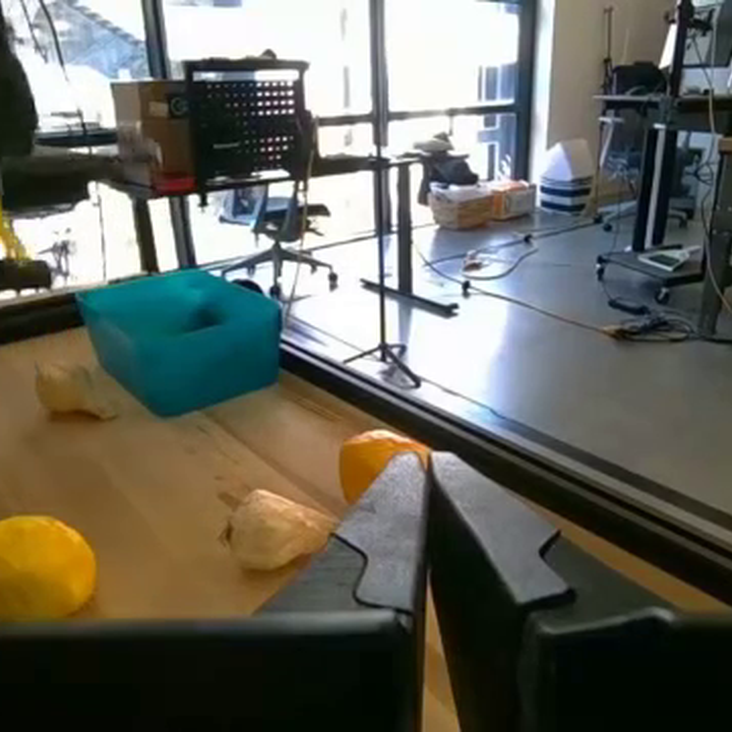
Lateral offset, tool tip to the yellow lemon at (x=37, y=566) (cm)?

Left: 16.5 centimetres.

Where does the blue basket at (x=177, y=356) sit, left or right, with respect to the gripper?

Left.

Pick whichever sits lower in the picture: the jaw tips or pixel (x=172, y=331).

The jaw tips.

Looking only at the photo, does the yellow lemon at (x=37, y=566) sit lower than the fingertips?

Yes.

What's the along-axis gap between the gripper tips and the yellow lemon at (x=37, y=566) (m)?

0.152 metres.

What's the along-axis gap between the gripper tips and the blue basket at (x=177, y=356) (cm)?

36.1 centimetres.

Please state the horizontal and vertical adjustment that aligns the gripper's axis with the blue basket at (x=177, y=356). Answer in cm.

Left: 15.5 centimetres; down: 10.8 centimetres.

